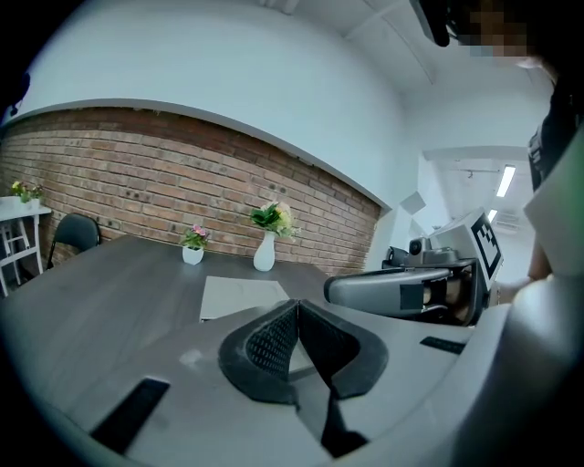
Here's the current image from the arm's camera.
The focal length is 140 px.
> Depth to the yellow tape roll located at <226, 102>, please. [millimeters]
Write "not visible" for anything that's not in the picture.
not visible
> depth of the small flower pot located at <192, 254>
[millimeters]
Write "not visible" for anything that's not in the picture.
481 mm.
